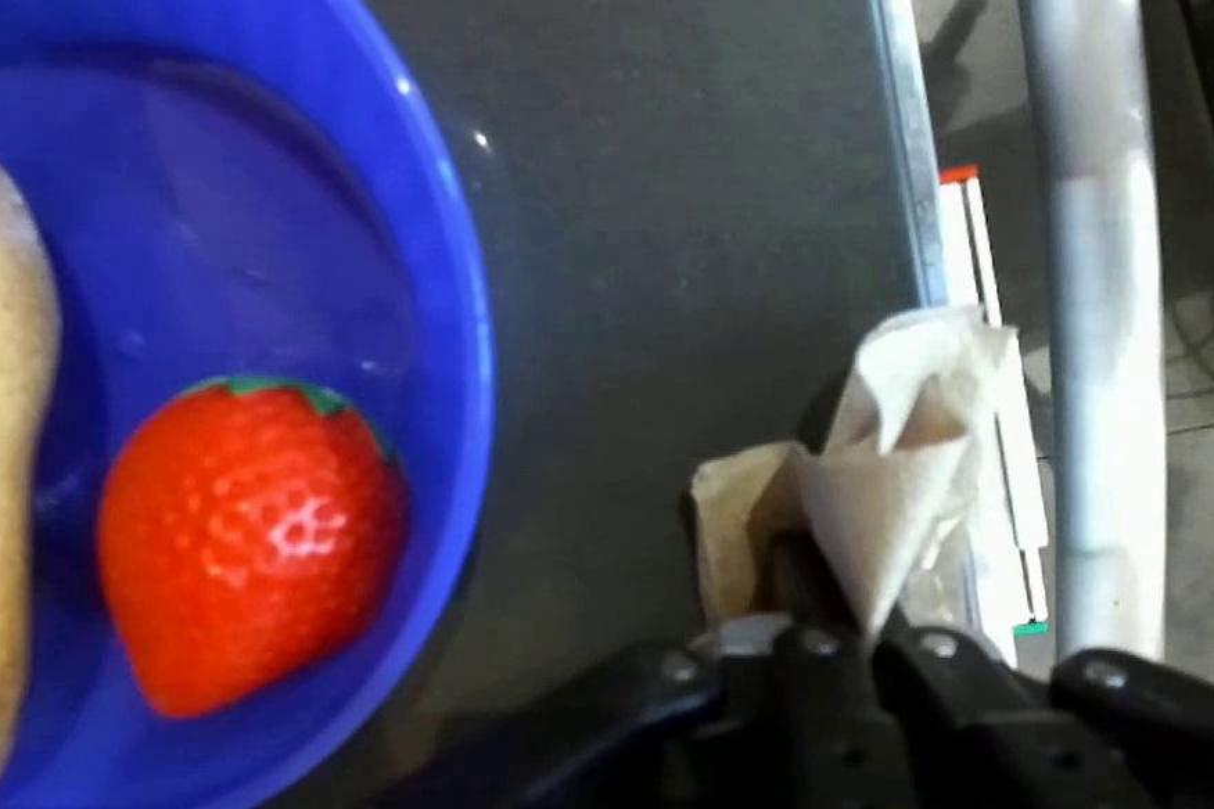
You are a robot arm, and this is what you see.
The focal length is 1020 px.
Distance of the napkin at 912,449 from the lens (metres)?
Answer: 0.137 m or so.
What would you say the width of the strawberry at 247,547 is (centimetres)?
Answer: I'd put it at 4.2 cm.
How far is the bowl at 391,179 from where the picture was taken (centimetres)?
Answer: The camera is 15.0 cm from the bowl at 391,179.
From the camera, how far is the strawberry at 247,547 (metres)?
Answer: The camera is 0.134 m from the strawberry at 247,547.
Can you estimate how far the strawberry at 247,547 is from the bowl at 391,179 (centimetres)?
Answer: Estimated: 5.8 cm.
